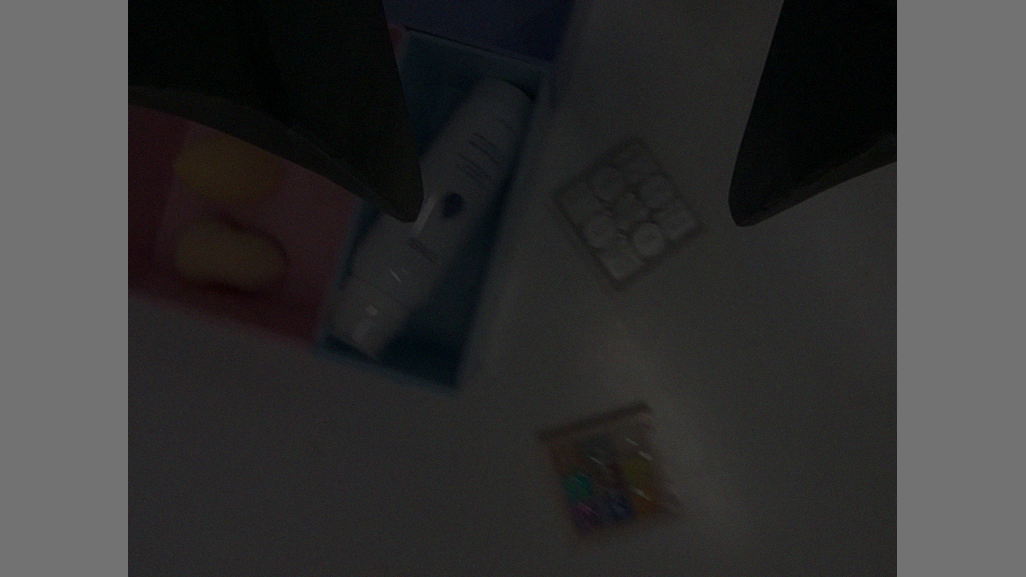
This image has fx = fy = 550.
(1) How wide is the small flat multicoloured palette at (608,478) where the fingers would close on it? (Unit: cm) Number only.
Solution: 6.7
